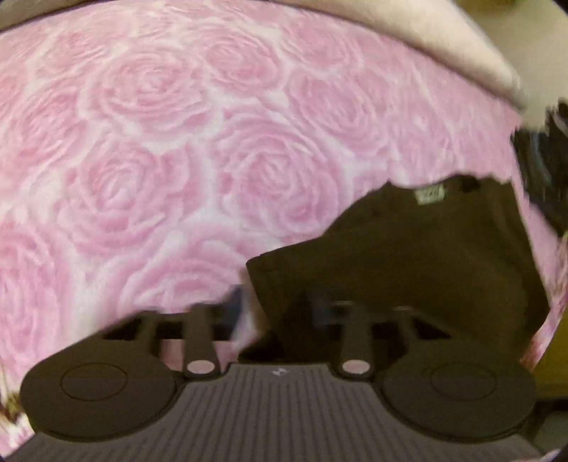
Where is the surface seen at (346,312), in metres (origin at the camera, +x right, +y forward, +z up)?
(0.023, 0.094, -0.030)

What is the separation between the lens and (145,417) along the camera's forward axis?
1.57 inches

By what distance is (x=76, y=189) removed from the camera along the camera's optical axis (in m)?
0.158

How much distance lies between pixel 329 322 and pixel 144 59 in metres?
0.299

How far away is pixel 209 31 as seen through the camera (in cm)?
24.8

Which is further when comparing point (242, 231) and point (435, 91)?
point (435, 91)

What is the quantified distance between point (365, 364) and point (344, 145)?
0.227 metres

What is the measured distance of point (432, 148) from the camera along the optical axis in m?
0.301

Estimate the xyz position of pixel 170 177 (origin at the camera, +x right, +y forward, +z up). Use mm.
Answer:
(-87, 188, 42)

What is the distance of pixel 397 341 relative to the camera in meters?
0.072

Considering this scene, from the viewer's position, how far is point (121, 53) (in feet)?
0.665

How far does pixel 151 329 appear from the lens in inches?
2.98

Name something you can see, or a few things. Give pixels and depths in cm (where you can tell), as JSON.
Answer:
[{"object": "pink rose blanket", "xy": [160, 142], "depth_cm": 19.2}, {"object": "dark brown garment", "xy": [408, 256]}, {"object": "small pale label", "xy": [430, 194]}]

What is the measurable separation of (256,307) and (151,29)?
0.340 m

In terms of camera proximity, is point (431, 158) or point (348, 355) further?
point (431, 158)

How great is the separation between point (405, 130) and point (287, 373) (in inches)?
12.68

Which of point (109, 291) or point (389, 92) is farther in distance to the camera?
point (389, 92)

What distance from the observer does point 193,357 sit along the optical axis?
6.4cm
